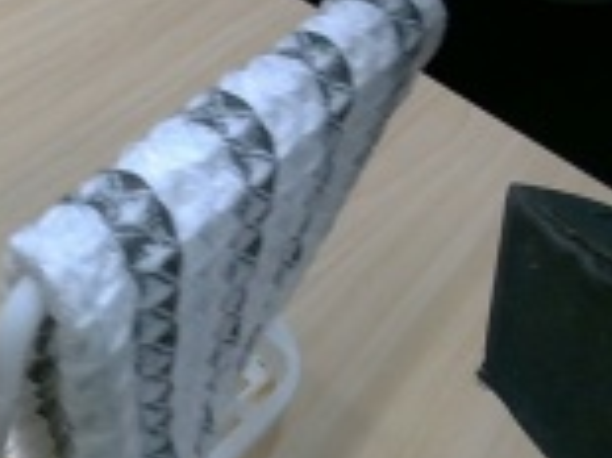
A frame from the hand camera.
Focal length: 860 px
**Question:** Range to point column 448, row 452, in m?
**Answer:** Its depth is about 0.382 meters.

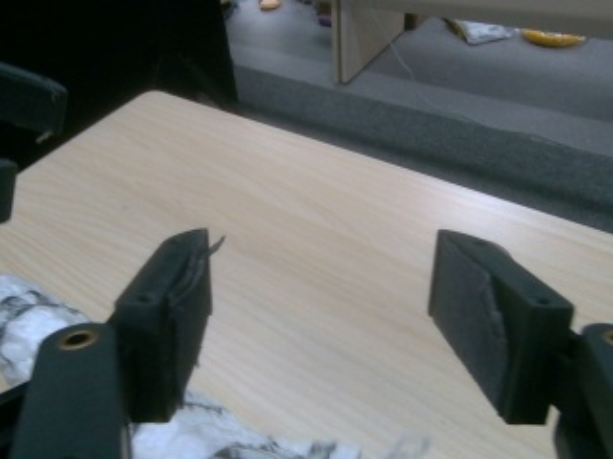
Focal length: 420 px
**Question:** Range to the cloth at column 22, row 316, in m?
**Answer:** Its depth is about 0.140 meters.

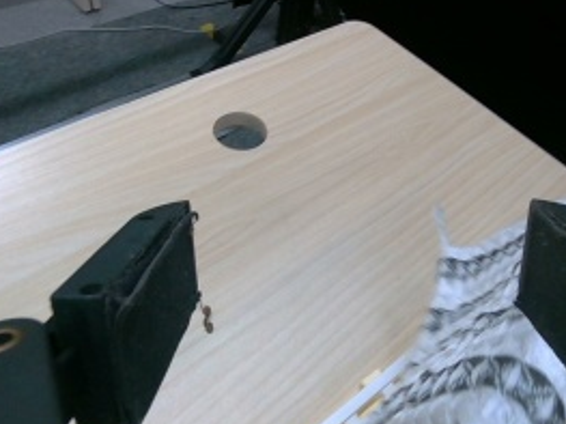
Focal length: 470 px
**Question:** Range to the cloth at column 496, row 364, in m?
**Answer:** Its depth is about 0.124 meters.

